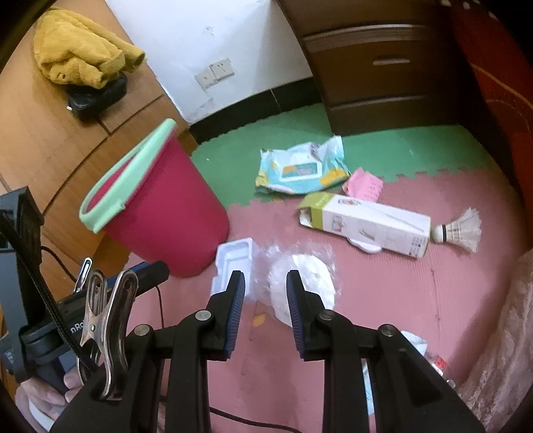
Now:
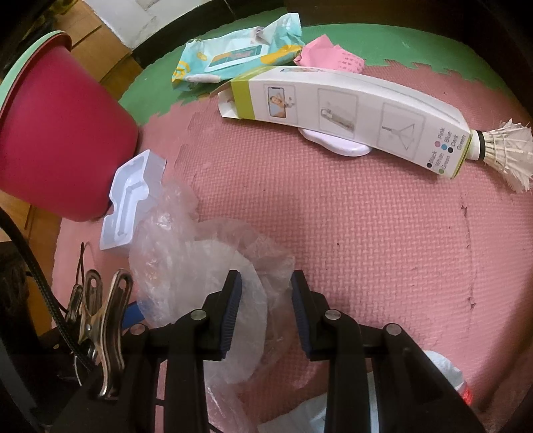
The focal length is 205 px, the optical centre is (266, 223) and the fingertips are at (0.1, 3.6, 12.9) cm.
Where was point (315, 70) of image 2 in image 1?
[356, 202]
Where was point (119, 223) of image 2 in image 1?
[223, 283]
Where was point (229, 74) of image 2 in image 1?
[299, 189]
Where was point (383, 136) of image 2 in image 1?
[387, 242]
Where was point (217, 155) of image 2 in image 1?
[297, 248]
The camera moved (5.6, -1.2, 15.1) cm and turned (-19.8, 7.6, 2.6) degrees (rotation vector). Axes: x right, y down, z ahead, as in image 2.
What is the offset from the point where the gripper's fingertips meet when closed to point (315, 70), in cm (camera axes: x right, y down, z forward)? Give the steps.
Match in image 1: (356, 202)
Lens distortion: too large to triangulate
Estimated depth ≈ 13.2 cm
Right of the camera ≈ 4.1 cm
Down from the camera ≈ -12.8 cm
Offset = (right, down, depth) - fingertips = (4.1, -12.8, 13.2) - (0.1, 3.6, 12.9) = (4.0, -16.4, 0.3) cm
Between the fingers? no
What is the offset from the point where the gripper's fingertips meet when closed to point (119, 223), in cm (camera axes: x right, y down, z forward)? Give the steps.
Match in image 1: (223, 283)
Lens distortion: too large to triangulate
Estimated depth ≈ 20.4 cm
Right of the camera ≈ -18.1 cm
Down from the camera ≈ 0.0 cm
Offset = (right, down, depth) - fingertips = (-18.1, 0.0, 20.4) - (0.1, 3.6, 12.9) = (-18.2, -3.6, 7.5) cm
Between the fingers? no
